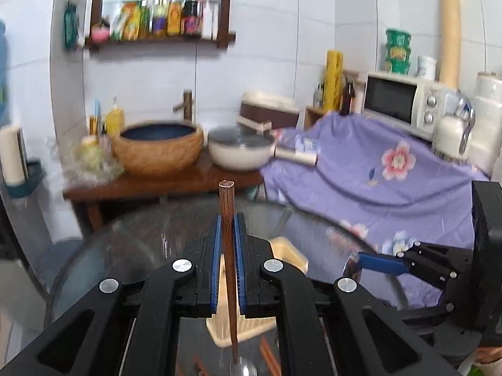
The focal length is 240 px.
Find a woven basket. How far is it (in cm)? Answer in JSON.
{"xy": [163, 157], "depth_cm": 82.9}
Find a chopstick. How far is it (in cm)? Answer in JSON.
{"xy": [269, 354], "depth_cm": 28.0}
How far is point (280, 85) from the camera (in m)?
1.321
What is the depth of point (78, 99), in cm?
94.0
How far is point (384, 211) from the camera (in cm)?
72.9
